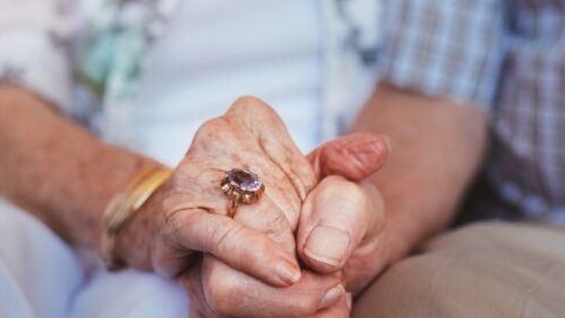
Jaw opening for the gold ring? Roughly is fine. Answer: 2 centimeters
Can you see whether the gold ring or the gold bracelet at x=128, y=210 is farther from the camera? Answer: the gold bracelet
